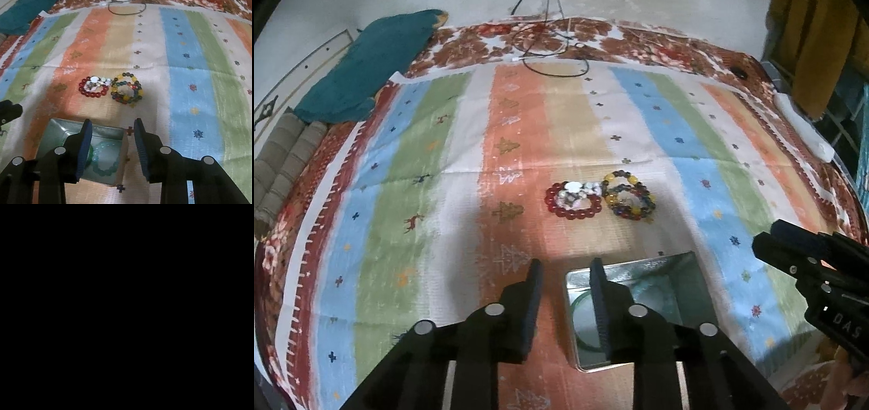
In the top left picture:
Could you estimate how far point [83, 60] is from the camera? Report lengths in m. 0.400 metres
Of point [4, 155] and point [219, 32], which sits deeper in the scene? Point [219, 32]
how far apart point [4, 155] and point [192, 32]
Report lengths in m. 0.682 metres
i need the depth for point [192, 32]
Report lengths in m. 0.437 metres
